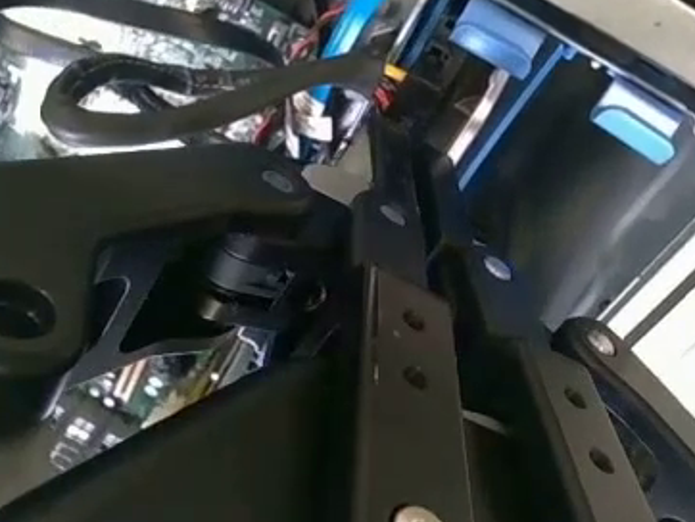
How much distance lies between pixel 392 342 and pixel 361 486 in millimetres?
23

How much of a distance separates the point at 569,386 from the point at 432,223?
0.04 metres

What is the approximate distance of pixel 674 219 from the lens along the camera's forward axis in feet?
0.52

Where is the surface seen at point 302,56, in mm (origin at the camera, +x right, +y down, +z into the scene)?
(-18, -80, 294)

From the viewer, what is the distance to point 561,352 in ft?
0.39

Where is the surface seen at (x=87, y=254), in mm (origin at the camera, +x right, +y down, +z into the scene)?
(-29, -1, 85)

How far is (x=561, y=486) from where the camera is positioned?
0.277 ft

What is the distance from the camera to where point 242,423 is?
0.08m

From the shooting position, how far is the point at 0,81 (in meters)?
0.35

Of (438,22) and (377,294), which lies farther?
(438,22)

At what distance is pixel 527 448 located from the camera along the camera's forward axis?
0.306ft

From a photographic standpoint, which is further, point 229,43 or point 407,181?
point 229,43

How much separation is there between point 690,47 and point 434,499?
0.09 metres

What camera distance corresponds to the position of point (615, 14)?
120mm

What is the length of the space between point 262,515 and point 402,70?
100mm

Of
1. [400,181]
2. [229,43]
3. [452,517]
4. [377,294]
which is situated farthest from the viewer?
[229,43]

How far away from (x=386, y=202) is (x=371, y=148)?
1.9cm

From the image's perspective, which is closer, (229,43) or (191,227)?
(191,227)

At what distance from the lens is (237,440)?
8.0 cm

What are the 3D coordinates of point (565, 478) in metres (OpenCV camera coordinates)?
(0.024, 0.024, 0.084)

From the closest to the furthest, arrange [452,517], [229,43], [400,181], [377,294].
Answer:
[452,517], [377,294], [400,181], [229,43]

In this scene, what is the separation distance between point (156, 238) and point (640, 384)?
0.07m

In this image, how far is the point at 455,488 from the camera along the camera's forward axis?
77 millimetres
